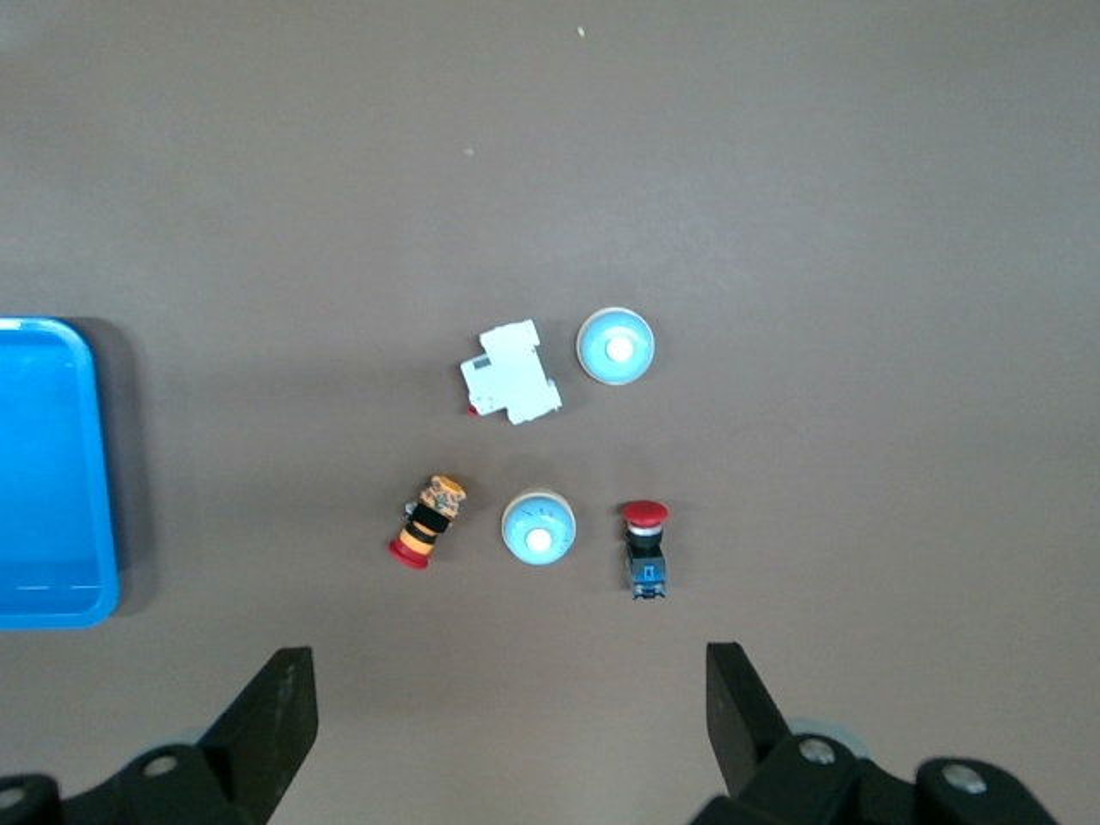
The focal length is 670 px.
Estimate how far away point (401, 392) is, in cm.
56.7
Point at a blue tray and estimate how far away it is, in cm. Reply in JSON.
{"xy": [59, 571], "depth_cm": 58.4}
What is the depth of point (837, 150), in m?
0.540
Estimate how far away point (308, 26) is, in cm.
51.6
